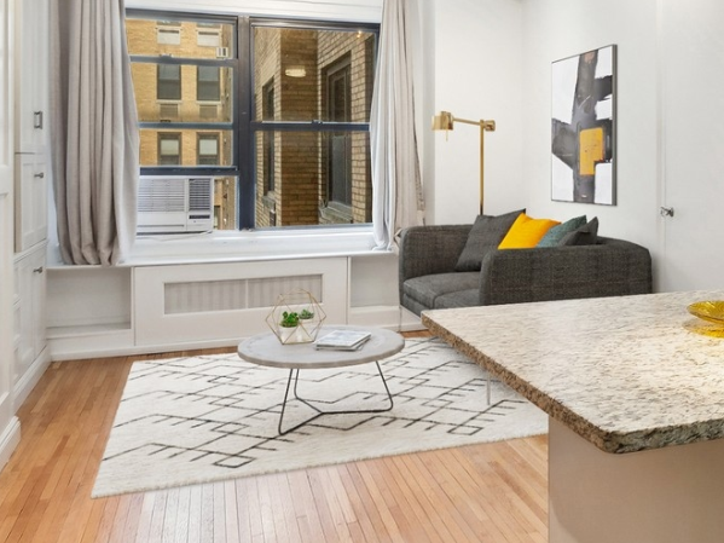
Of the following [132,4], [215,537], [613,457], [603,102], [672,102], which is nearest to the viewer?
[613,457]

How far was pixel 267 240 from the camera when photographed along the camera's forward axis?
6792mm

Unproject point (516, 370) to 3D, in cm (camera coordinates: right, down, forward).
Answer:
(26, 16, 145)

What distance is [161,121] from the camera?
6641mm

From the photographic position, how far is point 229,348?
634 cm

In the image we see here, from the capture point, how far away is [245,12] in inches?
257

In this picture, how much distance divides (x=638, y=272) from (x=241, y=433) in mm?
2064

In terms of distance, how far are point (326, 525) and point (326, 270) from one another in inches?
128

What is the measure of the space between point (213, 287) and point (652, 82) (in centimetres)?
333

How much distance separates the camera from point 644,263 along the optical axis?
4397mm

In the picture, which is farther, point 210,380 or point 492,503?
point 210,380

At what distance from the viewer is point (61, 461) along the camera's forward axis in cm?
420

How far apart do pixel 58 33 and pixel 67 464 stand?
3135mm

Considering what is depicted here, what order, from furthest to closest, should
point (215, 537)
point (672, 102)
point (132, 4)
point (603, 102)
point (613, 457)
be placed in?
point (132, 4) → point (603, 102) → point (672, 102) → point (215, 537) → point (613, 457)

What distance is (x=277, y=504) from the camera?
3501 millimetres

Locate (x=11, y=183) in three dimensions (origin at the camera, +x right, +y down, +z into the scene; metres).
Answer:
(-1.48, -0.42, 4.30)

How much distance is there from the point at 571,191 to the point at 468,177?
3.89ft

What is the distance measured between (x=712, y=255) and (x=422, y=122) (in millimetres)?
3097

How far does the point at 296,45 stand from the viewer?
678cm

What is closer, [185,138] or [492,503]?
[492,503]

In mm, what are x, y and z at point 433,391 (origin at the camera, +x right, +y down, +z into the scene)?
(409, 637, 4869)

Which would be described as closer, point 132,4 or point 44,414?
point 44,414

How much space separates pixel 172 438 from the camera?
4.38 m
